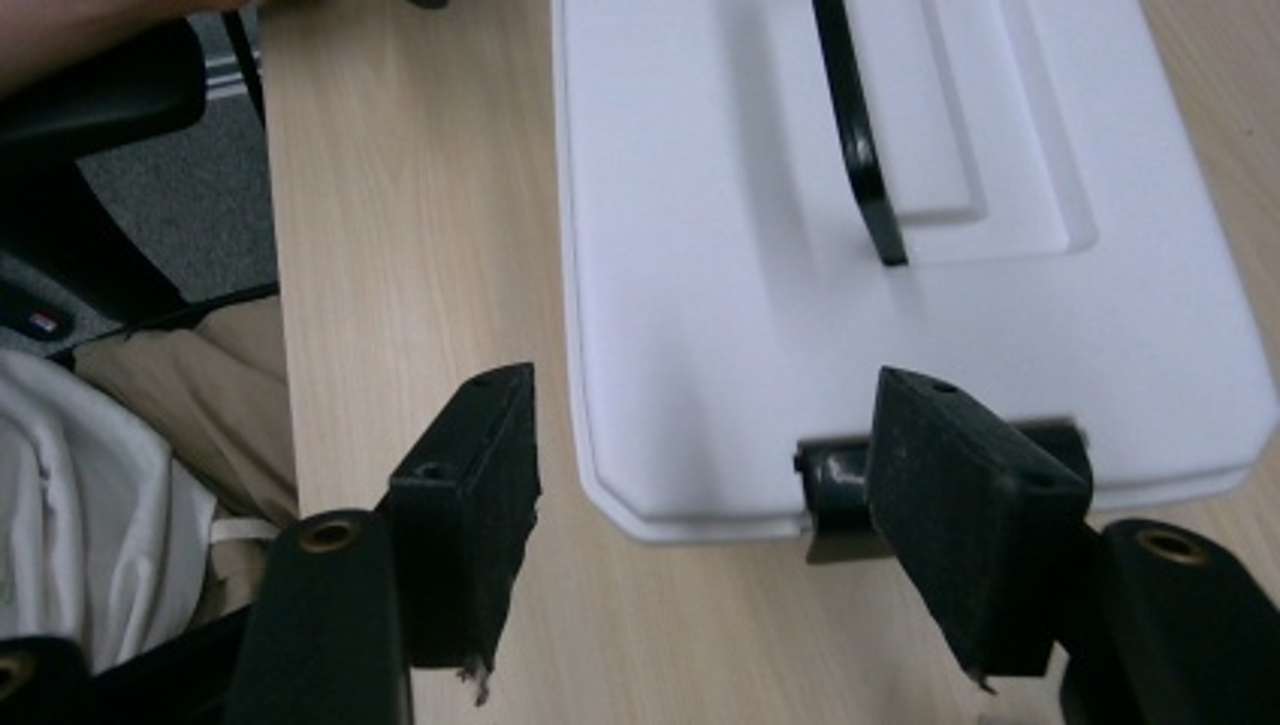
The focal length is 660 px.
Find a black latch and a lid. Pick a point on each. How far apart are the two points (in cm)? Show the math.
Black latch: at (837, 472), depth: about 15.9 cm
Lid: at (710, 246), depth: about 17.7 cm
Difference in the image plane: about 6.5 cm
Depth difference = 17.7 - 15.9 = 1.8 cm
Total distance = sqrt(difference in the image plane^2 + depth difference^2) = sqrt(6.5^2 + 1.8^2) = 6.7 cm
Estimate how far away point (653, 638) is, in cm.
28.8
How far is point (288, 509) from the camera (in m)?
0.407
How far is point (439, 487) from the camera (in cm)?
6.9
